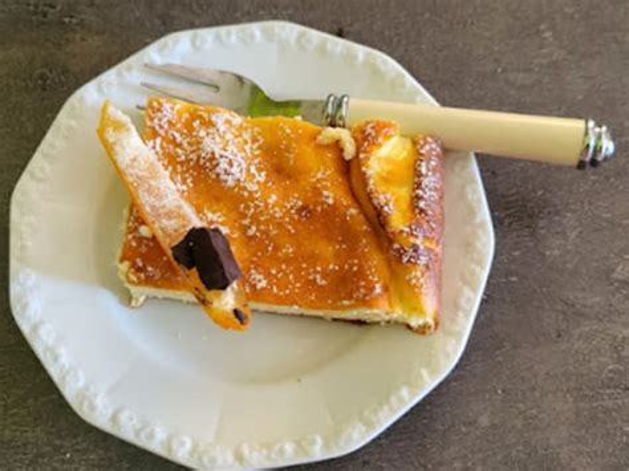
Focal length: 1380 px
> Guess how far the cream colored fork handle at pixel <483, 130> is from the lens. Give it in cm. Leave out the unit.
54.0
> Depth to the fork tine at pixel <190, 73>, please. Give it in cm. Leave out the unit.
56.8
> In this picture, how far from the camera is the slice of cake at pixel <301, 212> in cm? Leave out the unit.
52.7
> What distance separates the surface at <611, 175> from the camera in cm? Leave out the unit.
58.3
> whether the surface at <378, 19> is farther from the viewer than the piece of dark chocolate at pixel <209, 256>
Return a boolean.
True
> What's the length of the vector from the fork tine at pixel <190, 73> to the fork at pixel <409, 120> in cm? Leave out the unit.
9.4
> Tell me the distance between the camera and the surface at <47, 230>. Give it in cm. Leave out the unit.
54.7
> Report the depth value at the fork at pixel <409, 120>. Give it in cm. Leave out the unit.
54.4
